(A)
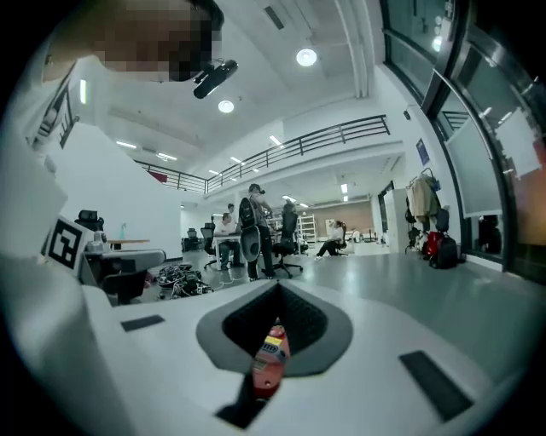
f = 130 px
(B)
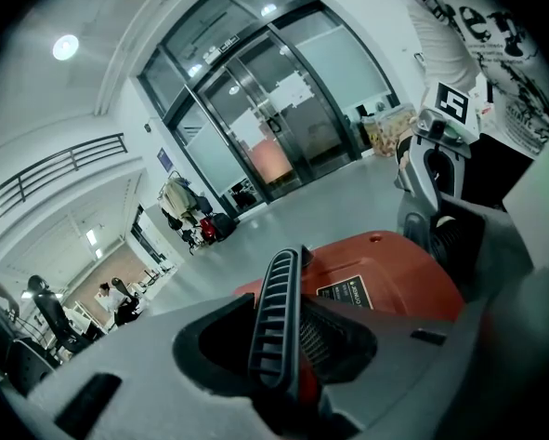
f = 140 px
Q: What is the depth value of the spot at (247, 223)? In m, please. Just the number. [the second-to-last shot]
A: 1.76
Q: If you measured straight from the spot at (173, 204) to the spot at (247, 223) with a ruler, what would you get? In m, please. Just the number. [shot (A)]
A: 3.59
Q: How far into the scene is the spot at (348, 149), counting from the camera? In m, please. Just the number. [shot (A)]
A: 2.87
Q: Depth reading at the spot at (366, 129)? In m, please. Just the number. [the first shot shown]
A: 2.80
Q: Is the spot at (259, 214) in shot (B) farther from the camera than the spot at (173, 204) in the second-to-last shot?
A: no
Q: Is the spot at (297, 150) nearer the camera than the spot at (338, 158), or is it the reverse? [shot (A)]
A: spot at (338, 158)
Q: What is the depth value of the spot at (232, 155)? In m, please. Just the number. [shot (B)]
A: 2.38
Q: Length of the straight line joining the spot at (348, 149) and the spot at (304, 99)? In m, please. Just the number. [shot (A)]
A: 2.67
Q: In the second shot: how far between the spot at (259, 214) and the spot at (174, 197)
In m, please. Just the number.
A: 1.57
